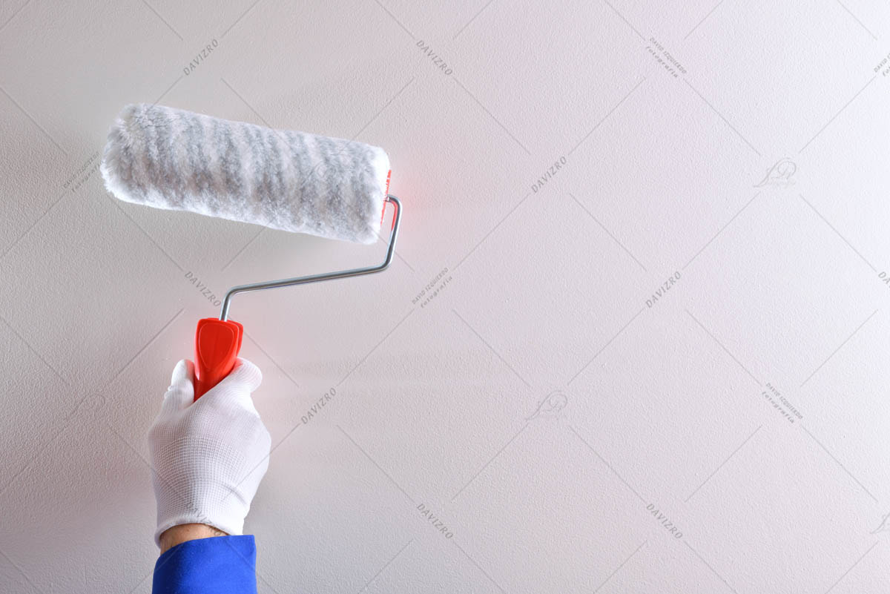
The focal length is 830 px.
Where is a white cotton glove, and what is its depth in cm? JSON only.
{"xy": [208, 450], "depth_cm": 70.6}
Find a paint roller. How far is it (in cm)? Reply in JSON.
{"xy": [248, 194], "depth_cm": 63.8}
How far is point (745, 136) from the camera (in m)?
0.78
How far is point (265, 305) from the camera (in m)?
0.76
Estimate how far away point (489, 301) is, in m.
0.77
